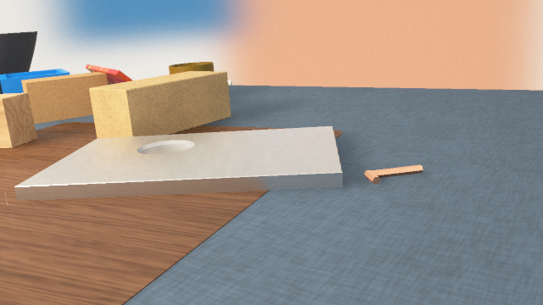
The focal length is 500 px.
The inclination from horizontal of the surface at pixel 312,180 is 90°.
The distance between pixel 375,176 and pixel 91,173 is 17.5 cm.
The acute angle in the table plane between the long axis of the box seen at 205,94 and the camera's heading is 39°.
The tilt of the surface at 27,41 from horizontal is 71°.
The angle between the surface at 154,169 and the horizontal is 0°.
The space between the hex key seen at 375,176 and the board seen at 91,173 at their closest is 1.4 cm.
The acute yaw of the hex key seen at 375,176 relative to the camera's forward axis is 82°.
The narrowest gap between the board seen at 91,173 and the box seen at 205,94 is 0.7 cm.
